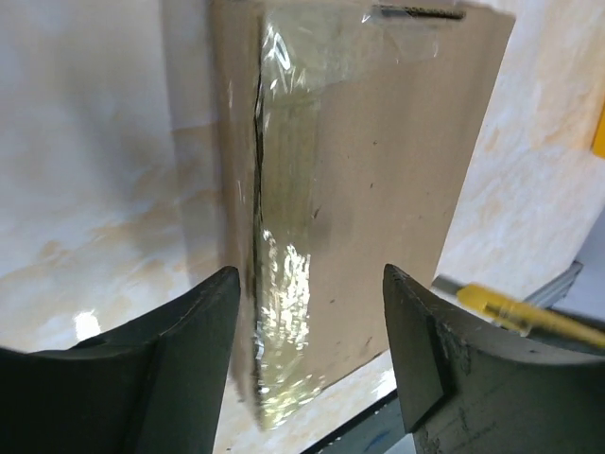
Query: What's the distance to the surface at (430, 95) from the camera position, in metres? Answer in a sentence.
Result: Measured from the camera, the surface at (430, 95) is 0.157 m away.
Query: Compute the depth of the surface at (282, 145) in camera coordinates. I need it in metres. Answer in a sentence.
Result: The estimated depth of the surface at (282, 145) from the camera is 0.122 m.
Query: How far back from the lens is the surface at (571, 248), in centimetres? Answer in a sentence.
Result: The estimated depth of the surface at (571, 248) from the camera is 57.9 cm.
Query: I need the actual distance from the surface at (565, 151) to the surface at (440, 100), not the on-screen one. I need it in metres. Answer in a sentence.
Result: The segment joining the surface at (565, 151) and the surface at (440, 100) has a length of 0.285 m.
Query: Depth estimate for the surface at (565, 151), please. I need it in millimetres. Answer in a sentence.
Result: The range from the camera to the surface at (565, 151) is 366 mm.
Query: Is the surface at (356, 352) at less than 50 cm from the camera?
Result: Yes
